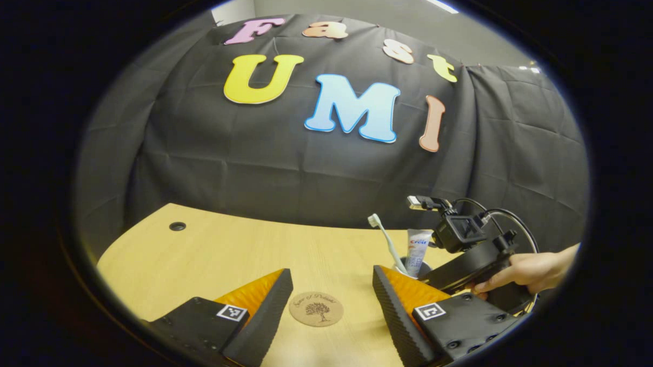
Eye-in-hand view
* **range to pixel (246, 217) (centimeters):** 69.3
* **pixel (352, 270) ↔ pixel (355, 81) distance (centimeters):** 84.9
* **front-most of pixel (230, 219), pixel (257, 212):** pixel (230, 219)
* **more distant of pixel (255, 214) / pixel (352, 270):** pixel (255, 214)
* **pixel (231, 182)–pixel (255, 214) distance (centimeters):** 19.3
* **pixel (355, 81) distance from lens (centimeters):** 66.1
